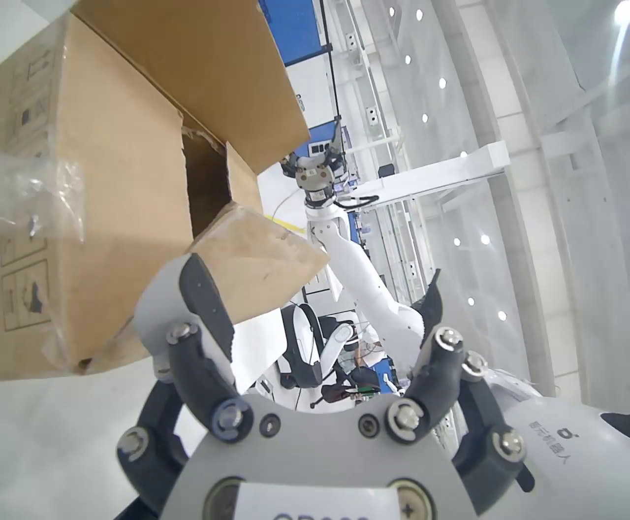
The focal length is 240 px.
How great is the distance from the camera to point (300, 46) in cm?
244.3

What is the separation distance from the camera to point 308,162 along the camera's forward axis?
0.43 meters

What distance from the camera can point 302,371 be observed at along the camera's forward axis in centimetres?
196.6

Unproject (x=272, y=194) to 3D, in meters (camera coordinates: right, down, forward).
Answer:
(-0.671, -0.908, 3.251)

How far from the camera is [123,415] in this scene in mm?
256

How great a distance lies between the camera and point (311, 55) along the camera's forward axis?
2.60 meters

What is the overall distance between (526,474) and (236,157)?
24.15 inches

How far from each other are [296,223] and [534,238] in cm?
449.2

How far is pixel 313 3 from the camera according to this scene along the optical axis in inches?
79.43

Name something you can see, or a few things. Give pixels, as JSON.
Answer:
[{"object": "plate rise black linkages", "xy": [197, 374]}, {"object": "white label", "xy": [315, 502]}, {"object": "cardboard box", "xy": [113, 196]}, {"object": "white shell", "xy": [581, 483]}]

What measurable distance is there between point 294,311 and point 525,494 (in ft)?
5.98

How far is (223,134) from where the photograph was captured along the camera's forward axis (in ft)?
1.07

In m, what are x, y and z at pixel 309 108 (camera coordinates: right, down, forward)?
(-0.181, -2.300, 3.510)

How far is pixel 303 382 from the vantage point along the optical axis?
6.593ft

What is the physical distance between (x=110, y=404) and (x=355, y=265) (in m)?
0.45
